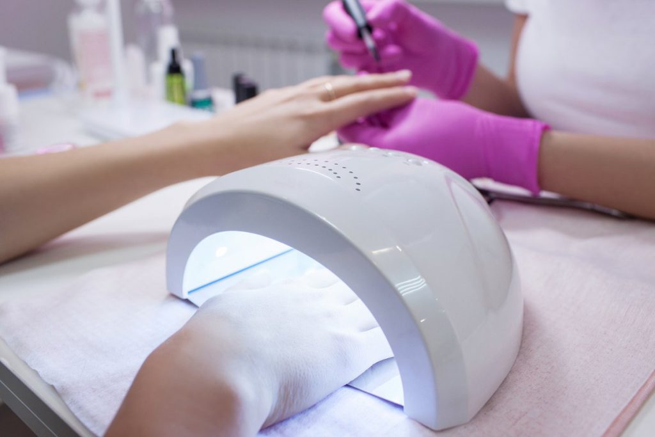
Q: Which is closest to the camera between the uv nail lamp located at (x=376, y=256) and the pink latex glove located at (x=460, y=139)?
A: the uv nail lamp
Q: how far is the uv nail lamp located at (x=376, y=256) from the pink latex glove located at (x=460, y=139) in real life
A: 27.9 centimeters
